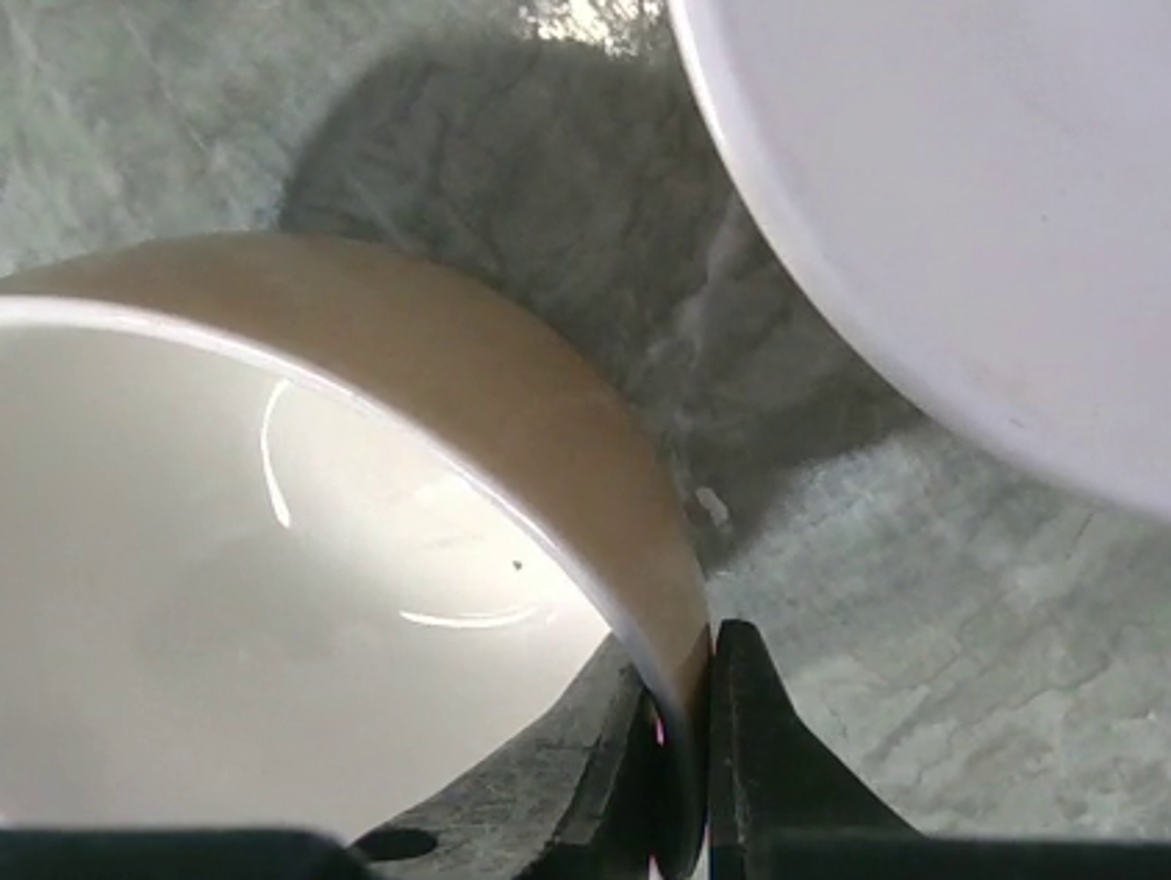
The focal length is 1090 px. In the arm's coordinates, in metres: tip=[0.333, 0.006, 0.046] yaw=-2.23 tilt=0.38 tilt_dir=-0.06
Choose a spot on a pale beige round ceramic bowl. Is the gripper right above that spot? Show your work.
Pale beige round ceramic bowl: pixel (234, 528)
Going straight down, the gripper lands at: (740, 517)
Error right in the picture ~ -0.079 m
Error up in the picture ~ -0.001 m
Picture right, in the arm's axes = (cos(yaw), sin(yaw)) = (cos(-2.23), sin(-2.23)) = (-0.612, -0.790)
Picture up, in the arm's axes = (-sin(yaw), cos(yaw)) = (0.790, -0.612)
Move = error right * picture right + error up * picture up = -0.079 * (-0.612, -0.790) + (-0.001) * (0.790, -0.612) = (0.048, 0.063) m
New position = tip + move = (0.333, 0.006) + (0.048, 0.063) = (0.381, 0.069) m
Distance to move = sqrt(0.048**2 + 0.063**2) = 0.079 m
Lined up (within 0.02 m)? 0.079 >= 0.02, so no
